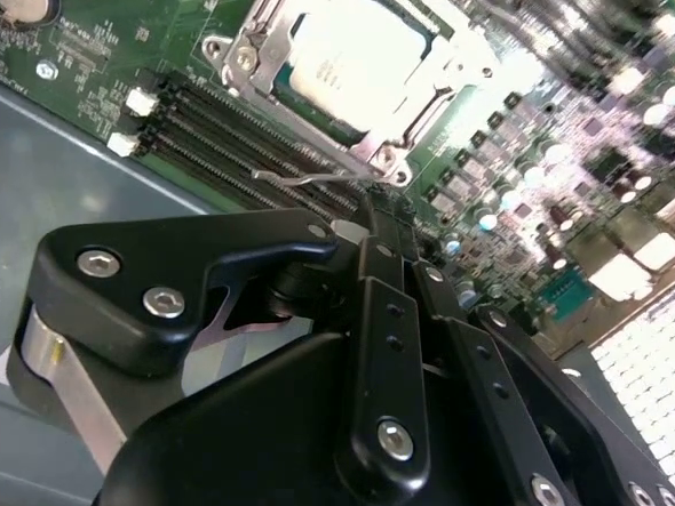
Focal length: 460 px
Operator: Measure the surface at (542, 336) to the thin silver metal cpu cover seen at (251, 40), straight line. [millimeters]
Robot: About 189 millimeters.
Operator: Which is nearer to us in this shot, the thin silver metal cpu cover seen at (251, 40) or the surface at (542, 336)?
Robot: The thin silver metal cpu cover seen at (251, 40).
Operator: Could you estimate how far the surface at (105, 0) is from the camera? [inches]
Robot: About 6.7 inches.
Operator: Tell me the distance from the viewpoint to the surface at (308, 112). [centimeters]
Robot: About 18.7 centimeters.
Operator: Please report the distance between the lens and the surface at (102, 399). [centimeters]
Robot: About 6.5 centimeters.
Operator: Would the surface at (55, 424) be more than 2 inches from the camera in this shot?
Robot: Yep.
